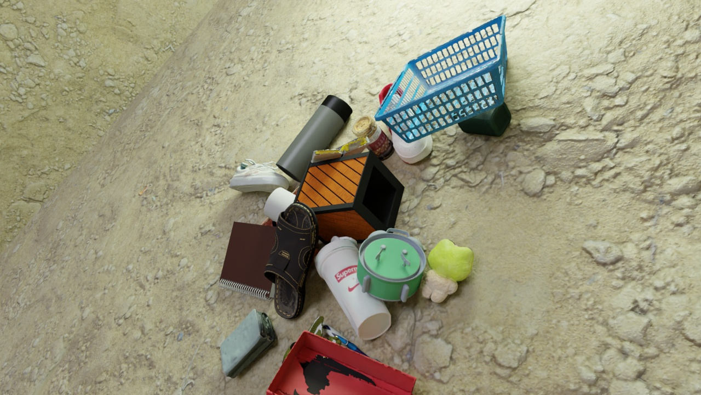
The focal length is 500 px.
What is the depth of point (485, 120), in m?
1.022
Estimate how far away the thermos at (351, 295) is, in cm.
98.0
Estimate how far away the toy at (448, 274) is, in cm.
89.4
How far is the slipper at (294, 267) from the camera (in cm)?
103.3
